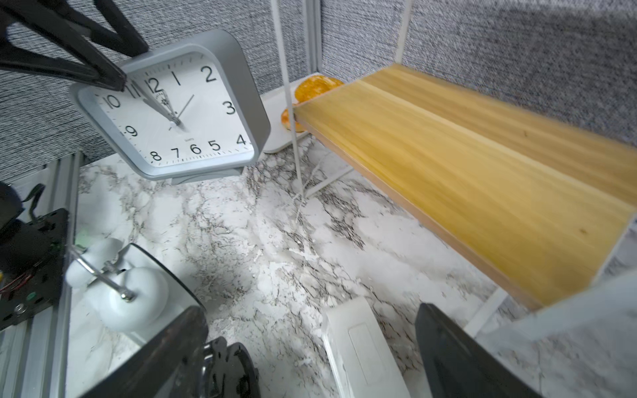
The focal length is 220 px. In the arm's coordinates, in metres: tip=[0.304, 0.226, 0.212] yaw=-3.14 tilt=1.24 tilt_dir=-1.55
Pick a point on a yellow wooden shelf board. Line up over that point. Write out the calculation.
Yellow wooden shelf board: at (482, 179)
Where the gripper would land: (324, 385)
Gap right in the picture ~ 0.143 m
Gap up in the picture ~ 0.112 m
Picture right, in the arm's axes = (cos(yaw), sin(yaw)) = (cos(-3.14), sin(-3.14)) = (-1.000, -0.002)
Picture up, in the arm's axes = (-sin(yaw), cos(yaw)) = (0.002, -1.000)
Move = gap right * picture right + gap up * picture up = 0.143 * (-1.000, -0.002) + 0.112 * (0.002, -1.000) = (-0.143, -0.112) m
Goal = tip + move = (0.304, 0.226) + (-0.143, -0.112) = (0.161, 0.114) m
Length of the move = sqrt((-0.143)**2 + (-0.112)**2) = 0.182 m
Lined up already (within 0.02 m)? 0.182 >= 0.02, so no
